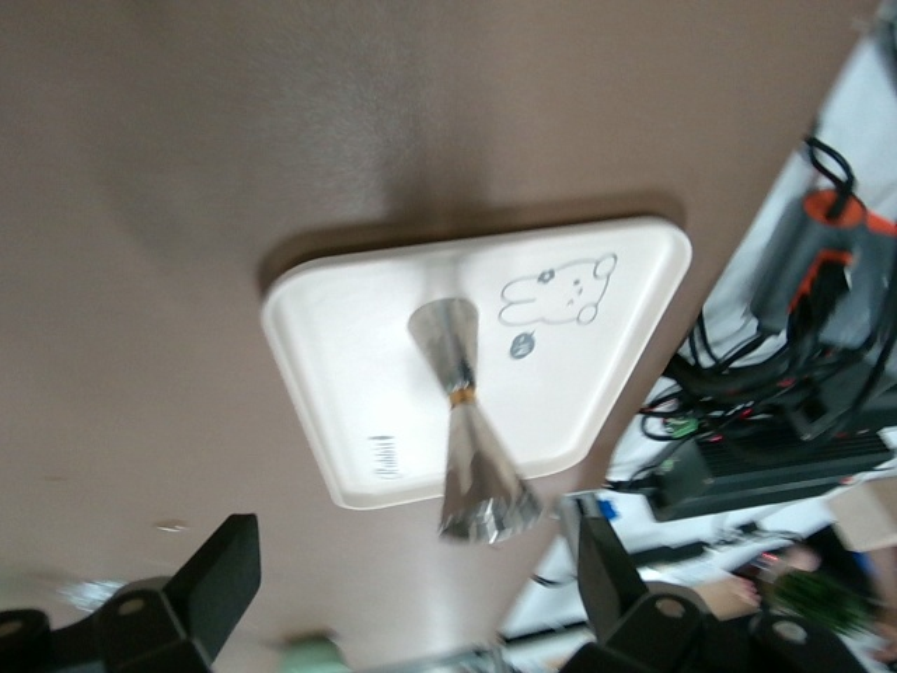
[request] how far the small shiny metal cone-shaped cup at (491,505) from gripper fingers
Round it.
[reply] The small shiny metal cone-shaped cup at (491,505) is 6 cm away.
